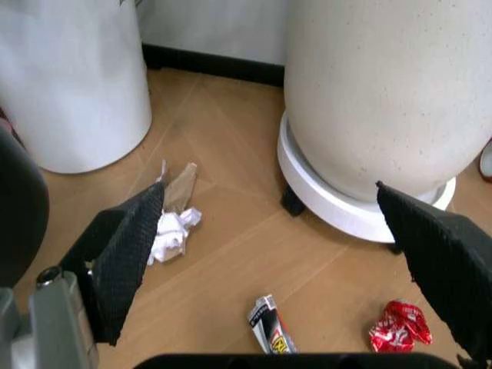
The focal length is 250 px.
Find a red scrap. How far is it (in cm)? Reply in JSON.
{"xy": [400, 327], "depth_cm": 40.6}
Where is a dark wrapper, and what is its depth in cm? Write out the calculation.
Position in the image: (269, 330)
Edge pixels: (255, 335), (282, 322)
Apparent span = √((282 − 255)² + (335 − 322)²) = 30 px
Real span ≈ 4.9 cm
Depth = focal length × real span / apparent span = 250 × 4.9 / 30 = 40.8 cm
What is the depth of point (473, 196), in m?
0.636
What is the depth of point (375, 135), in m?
0.372
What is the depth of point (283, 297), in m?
0.481
